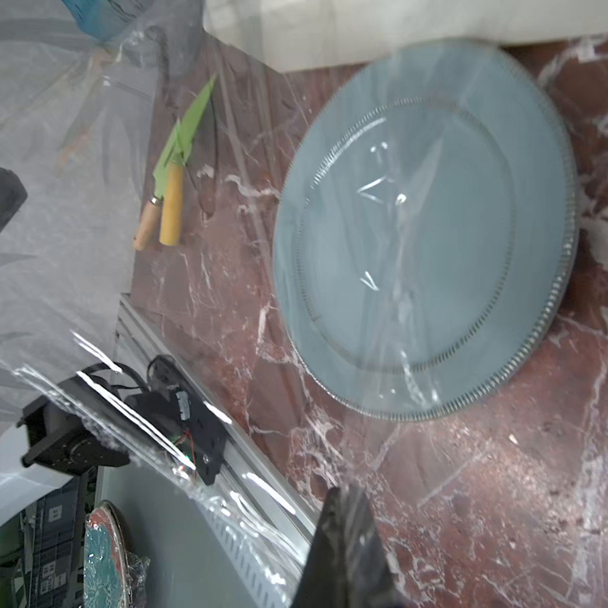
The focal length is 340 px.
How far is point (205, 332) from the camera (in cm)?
42.7
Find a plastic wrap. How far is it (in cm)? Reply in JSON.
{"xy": [335, 313], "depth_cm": 26.1}
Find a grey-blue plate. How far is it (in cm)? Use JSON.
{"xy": [426, 233], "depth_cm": 21.5}
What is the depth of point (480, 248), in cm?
19.1
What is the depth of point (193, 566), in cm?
43.7
